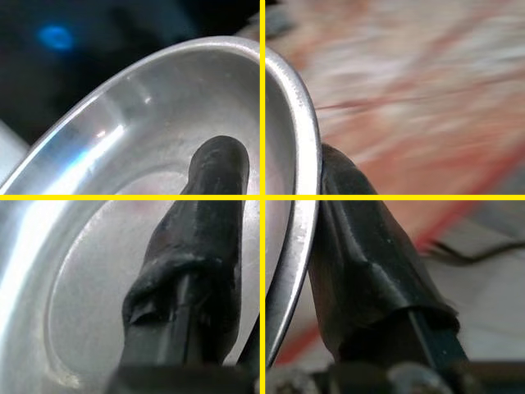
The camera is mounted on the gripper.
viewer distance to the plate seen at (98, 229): 17.3 centimetres.
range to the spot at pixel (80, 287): 15.6 centimetres.
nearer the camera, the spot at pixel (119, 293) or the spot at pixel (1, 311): The spot at pixel (119, 293).
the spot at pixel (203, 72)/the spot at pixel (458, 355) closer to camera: The spot at pixel (458, 355).
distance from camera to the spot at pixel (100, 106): 18.5 centimetres.
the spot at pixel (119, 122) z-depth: 18.6 centimetres.
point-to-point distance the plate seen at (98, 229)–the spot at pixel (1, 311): 5.8 centimetres.
